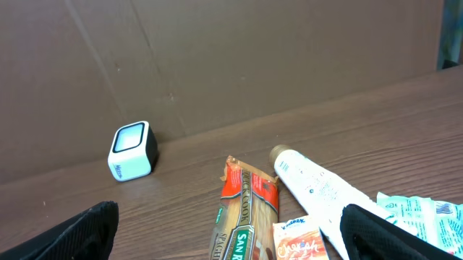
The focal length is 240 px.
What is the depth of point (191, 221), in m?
0.362
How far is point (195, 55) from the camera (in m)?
0.580
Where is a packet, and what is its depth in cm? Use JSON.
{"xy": [241, 240], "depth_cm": 23.4}
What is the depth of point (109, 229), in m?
0.090
